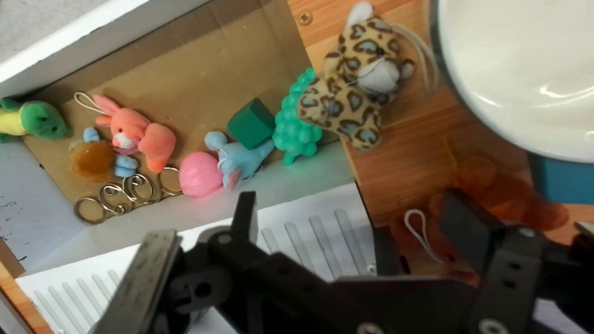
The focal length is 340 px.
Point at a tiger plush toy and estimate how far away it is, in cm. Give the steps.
Location: (365, 70)
Edges: (333, 131), (389, 24)
Apparent span = sqrt((389 - 333)^2 + (131 - 24)^2) = 121 px
Physical span ≈ 5.8 cm
Depth = focal length * physical span / apparent span = 340 * 5.8 / 121 = 16.3 cm
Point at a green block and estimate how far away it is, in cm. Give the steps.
Location: (250, 125)
Edges: (236, 138), (269, 111)
Apparent span = sqrt((269 - 236)^2 + (138 - 111)^2) = 43 px
Physical span ≈ 3.7 cm
Depth = focal length * physical span / apparent span = 340 * 3.7 / 43 = 29.3 cm
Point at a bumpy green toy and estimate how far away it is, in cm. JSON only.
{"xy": [295, 136], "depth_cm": 27.5}
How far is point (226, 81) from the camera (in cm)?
29.9
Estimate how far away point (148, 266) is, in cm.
9.8
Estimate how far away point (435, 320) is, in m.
0.081
